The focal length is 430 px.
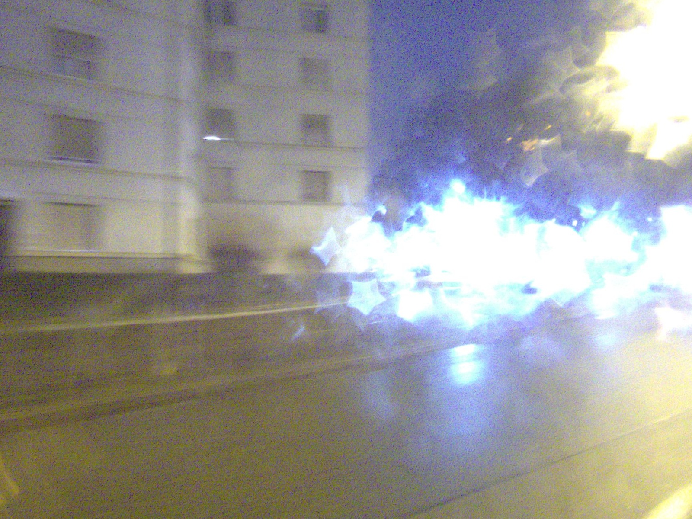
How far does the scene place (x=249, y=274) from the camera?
40.6 ft

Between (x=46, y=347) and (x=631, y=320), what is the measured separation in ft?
41.8

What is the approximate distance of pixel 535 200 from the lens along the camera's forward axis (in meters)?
34.6

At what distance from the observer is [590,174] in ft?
103

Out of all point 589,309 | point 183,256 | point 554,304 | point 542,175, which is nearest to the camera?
point 589,309

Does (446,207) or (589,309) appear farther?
(446,207)

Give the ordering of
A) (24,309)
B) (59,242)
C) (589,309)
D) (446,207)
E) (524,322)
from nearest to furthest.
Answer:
(24,309) < (524,322) < (589,309) < (59,242) < (446,207)

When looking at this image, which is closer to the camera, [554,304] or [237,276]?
[237,276]

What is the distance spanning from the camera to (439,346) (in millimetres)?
7947

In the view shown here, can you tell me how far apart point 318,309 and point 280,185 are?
38.7 ft

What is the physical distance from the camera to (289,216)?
2312cm

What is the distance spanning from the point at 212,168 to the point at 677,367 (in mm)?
21203

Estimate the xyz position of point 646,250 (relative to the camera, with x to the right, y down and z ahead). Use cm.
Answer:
(2157, -60, 3118)

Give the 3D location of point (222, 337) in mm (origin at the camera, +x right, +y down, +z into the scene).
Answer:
(-2491, 1499, 8461)

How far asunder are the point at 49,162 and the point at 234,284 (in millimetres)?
8941

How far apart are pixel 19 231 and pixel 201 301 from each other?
808cm

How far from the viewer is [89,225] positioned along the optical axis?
15508mm

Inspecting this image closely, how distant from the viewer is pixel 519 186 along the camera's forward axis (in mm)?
28152

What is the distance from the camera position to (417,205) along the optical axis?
40.7 m

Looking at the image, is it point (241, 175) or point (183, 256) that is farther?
point (241, 175)

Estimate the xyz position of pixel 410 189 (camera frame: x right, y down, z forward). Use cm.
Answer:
(662, -701, 4443)

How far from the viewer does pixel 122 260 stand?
15.9 m

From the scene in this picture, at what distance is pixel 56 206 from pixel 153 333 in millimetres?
9488
